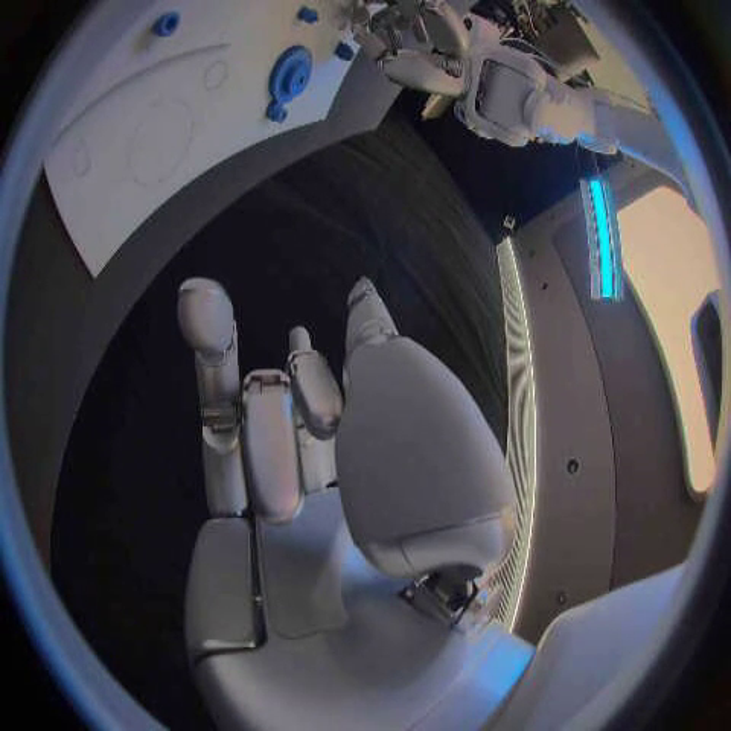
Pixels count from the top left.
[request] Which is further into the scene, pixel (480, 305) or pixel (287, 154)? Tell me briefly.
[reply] Of pixel (480, 305) and pixel (287, 154), the one farther from the camera is pixel (480, 305).
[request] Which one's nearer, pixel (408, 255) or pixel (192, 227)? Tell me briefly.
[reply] Measured from the camera, the closer of pixel (408, 255) and pixel (192, 227) is pixel (192, 227).
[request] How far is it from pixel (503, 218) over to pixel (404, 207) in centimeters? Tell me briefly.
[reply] Taking depth into account, pixel (503, 218) and pixel (404, 207) are 185.3 cm apart.
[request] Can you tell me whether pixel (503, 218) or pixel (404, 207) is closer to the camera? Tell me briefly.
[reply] In the depth comparison of pixel (503, 218) and pixel (404, 207), the closer one is pixel (404, 207).
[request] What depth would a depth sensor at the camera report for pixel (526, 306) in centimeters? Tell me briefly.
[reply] The camera sees pixel (526, 306) at a depth of 146.4 cm.
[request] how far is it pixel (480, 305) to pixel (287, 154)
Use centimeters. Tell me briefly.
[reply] Pixel (287, 154) lies at a distance from pixel (480, 305) of about 148.7 cm.
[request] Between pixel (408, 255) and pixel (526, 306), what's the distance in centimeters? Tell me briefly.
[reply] Measured in 3D, the distance from pixel (408, 255) to pixel (526, 306) is 130.9 cm.
